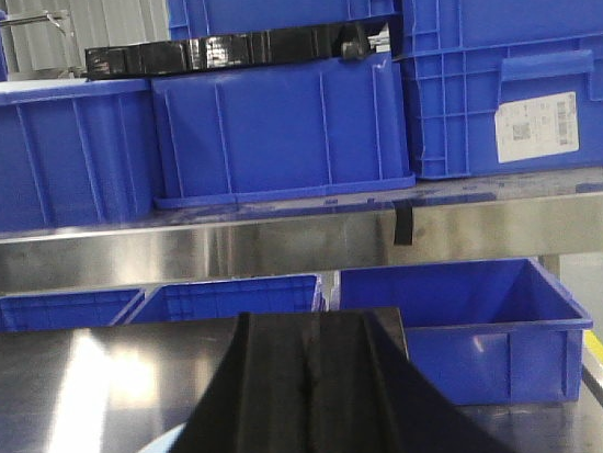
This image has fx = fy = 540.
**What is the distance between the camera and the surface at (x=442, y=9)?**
Looks like 25.0 inches.

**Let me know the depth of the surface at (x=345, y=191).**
Maybe 27.0 inches.

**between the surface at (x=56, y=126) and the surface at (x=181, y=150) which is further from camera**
It's the surface at (x=181, y=150).

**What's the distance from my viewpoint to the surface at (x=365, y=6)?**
27.2 inches, roughly.

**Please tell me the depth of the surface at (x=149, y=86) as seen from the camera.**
27.6 inches or so.

